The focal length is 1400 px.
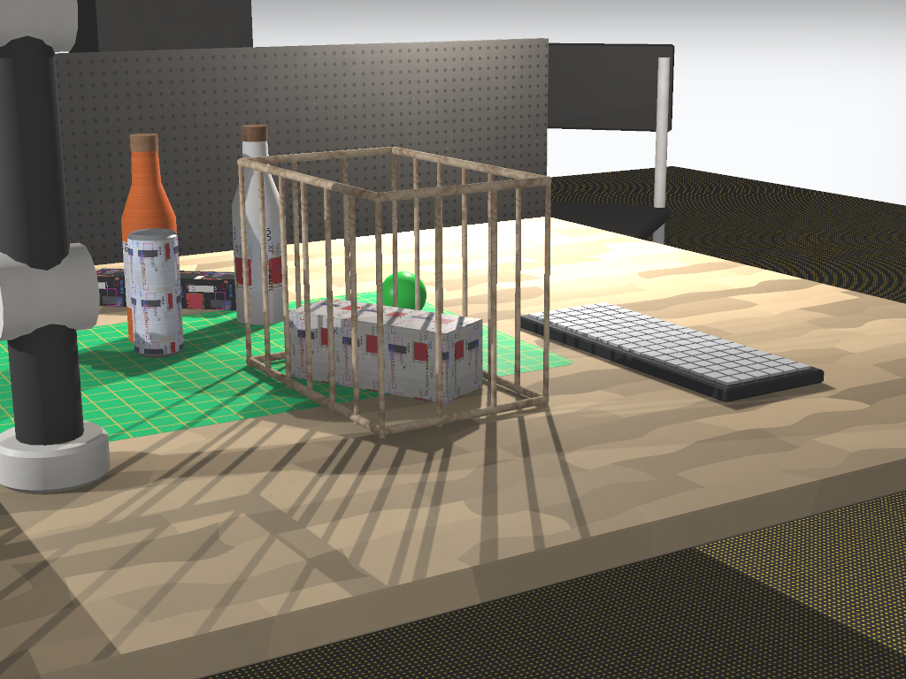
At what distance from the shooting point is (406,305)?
1656 mm

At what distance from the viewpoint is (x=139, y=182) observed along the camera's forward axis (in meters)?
1.540

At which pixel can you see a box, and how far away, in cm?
(400,349), 136.0 cm

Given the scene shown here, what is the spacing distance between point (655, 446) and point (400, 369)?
276mm

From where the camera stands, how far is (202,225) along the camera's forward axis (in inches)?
82.79

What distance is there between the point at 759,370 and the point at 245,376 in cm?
52.2

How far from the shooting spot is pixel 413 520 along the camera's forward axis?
1060 mm

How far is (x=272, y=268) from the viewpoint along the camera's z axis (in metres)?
1.648

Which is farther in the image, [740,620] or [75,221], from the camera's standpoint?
[740,620]

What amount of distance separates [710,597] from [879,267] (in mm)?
2937

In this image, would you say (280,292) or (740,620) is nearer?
(280,292)

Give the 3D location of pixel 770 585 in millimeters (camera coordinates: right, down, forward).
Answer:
(541, 420, 2391)

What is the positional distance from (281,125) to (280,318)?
1.828ft

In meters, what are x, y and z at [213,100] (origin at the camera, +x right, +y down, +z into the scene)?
(-0.353, -0.353, 2.071)

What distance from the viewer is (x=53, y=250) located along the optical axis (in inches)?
43.14

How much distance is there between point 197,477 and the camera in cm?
115.2

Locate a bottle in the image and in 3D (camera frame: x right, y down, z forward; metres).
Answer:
(256, 148), at (-0.228, -0.221, 1.623)

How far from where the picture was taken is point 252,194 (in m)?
1.626

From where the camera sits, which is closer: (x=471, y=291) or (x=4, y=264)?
(x=4, y=264)
